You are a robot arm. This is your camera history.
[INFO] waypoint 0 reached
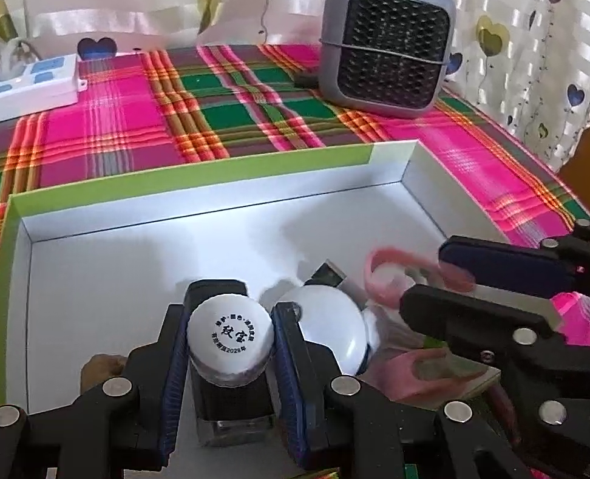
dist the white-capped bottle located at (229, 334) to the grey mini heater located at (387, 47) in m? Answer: Around 0.273 metres
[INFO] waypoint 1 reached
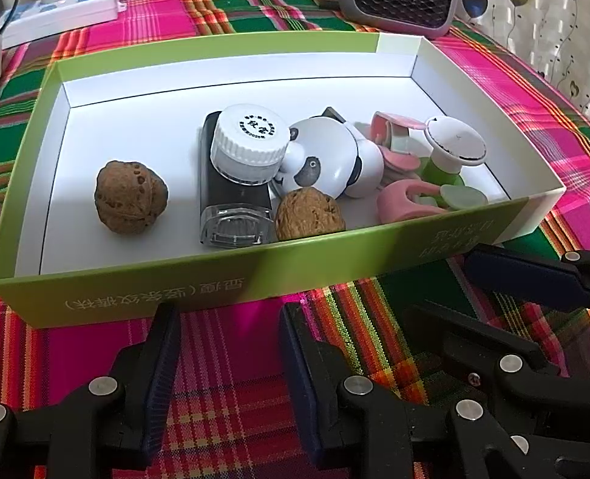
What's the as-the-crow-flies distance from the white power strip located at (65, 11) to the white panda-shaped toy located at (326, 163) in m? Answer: Around 0.313 metres
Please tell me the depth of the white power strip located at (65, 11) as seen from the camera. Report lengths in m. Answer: Around 0.257 metres
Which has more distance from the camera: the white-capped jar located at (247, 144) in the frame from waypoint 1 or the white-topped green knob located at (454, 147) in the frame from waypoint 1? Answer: The white-topped green knob
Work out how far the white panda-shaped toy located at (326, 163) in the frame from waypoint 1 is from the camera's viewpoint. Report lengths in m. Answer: Around 0.145 metres
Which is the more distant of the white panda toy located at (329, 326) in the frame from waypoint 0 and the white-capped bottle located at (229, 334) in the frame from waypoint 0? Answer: The white panda toy
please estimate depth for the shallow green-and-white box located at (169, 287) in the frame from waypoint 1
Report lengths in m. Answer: Around 0.109 metres
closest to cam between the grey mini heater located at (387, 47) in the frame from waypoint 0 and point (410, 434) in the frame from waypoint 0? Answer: Point (410, 434) in the frame from waypoint 0
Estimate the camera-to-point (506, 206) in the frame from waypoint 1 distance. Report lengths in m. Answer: Around 0.136 metres
